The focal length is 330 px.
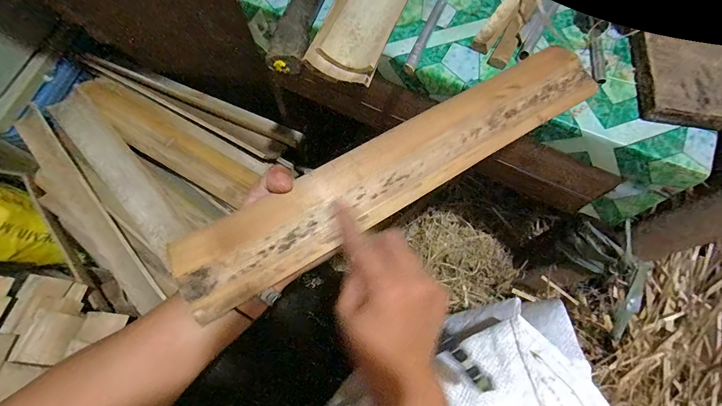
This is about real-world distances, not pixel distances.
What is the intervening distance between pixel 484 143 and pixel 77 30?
2.512 ft

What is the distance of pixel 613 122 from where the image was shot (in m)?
0.331

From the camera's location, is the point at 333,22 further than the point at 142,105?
No

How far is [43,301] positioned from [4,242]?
31.2cm

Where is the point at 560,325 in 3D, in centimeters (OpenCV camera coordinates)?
(24.0, 14.7, 39.5)

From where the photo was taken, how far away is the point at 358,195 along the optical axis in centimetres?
28.7

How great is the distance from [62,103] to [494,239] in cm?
86.4

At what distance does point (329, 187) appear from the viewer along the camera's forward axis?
28.7 cm

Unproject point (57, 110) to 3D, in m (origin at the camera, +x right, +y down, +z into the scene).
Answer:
(-0.559, -0.169, 0.605)

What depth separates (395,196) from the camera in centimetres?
29.1

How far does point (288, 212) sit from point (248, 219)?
3.3 centimetres

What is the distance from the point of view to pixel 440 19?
15.40 inches

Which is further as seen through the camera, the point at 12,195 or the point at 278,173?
the point at 12,195

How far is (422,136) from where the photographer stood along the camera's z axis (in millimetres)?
306

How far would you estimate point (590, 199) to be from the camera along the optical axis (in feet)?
1.326

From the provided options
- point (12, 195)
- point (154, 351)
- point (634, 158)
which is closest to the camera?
point (154, 351)

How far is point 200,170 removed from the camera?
1.908 ft

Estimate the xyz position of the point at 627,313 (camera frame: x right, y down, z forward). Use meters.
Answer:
(0.343, 0.142, 0.424)

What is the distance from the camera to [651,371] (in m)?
0.484

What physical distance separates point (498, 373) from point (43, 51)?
89.8cm

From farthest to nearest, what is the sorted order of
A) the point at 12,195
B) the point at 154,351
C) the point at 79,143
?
the point at 12,195 > the point at 79,143 > the point at 154,351

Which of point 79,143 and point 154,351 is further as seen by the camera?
point 79,143

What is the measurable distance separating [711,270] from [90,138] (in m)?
1.032
